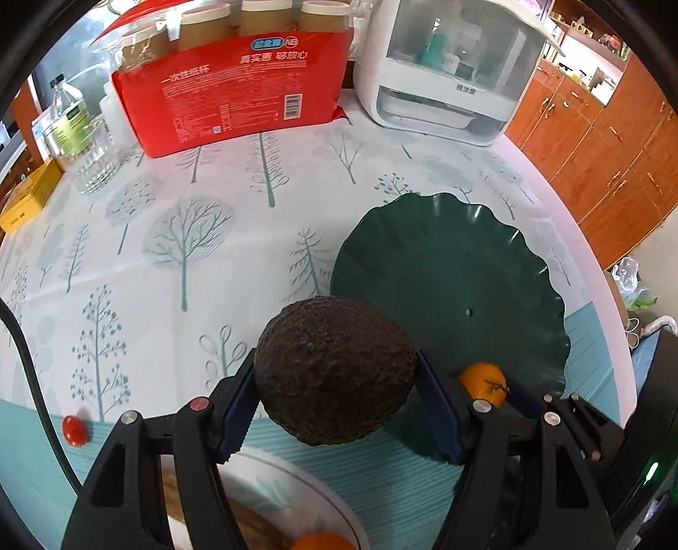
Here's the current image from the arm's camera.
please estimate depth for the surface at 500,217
Looks like 277mm.
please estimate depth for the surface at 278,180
Looks like 254mm.
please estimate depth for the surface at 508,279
Looks like 211mm.
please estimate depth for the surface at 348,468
Looks like 147mm.
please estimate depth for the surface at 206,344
Looks like 173mm.
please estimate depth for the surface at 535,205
Looks like 310mm.
